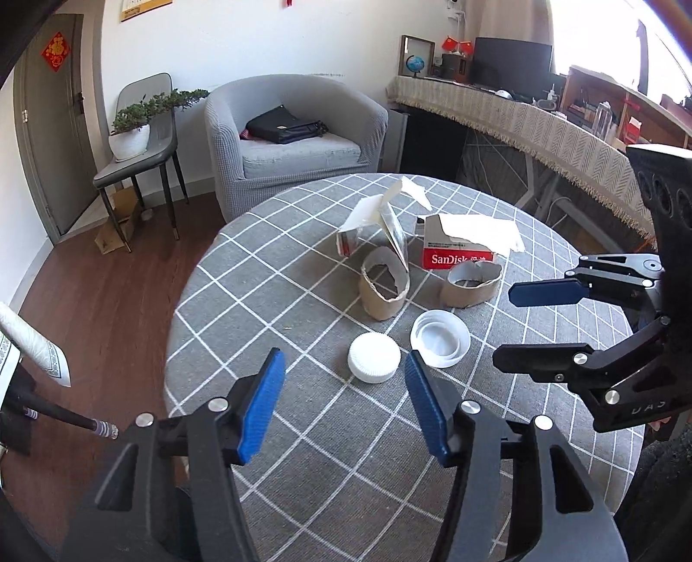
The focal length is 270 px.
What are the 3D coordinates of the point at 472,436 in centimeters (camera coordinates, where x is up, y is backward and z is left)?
(-4.3, -6.1, -3.7)

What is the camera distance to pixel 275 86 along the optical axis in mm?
1050

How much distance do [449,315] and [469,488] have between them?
13.9 cm

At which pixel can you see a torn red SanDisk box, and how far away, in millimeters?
[456,253], 216 millimeters

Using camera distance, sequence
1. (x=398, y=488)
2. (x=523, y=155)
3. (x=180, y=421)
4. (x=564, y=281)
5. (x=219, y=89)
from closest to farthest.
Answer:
(x=180, y=421) → (x=398, y=488) → (x=564, y=281) → (x=219, y=89) → (x=523, y=155)

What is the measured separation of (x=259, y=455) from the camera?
0.112 m

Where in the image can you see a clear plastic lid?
[440,337]

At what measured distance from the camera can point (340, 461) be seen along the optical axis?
11.4 cm

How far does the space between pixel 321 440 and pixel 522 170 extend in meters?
1.548

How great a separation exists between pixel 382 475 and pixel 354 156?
42.98 inches

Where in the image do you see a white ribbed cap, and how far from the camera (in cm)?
(373,357), 15.0 cm

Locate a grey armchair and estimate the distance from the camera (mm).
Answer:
(302,157), 906 mm

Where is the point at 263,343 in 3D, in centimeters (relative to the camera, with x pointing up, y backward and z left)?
(-3.6, -16.1, 5.1)

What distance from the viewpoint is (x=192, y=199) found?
53.89 inches

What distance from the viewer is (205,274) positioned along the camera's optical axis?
19.9 centimetres

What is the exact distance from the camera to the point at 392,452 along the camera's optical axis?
0.118m

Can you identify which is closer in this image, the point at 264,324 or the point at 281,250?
the point at 264,324

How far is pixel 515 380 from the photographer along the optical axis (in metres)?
0.148

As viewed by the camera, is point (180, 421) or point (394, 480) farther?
point (394, 480)

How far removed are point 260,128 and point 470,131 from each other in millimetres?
1280

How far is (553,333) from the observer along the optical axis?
0.176 meters

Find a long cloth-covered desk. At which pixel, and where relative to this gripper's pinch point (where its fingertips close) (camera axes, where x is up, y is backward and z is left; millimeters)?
(540,126), offset (577, -456, -663)

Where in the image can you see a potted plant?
(133, 129)
